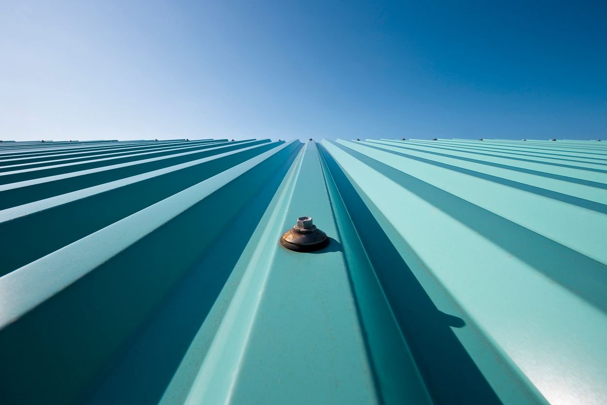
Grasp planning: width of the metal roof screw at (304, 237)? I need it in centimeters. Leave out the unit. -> 2.4
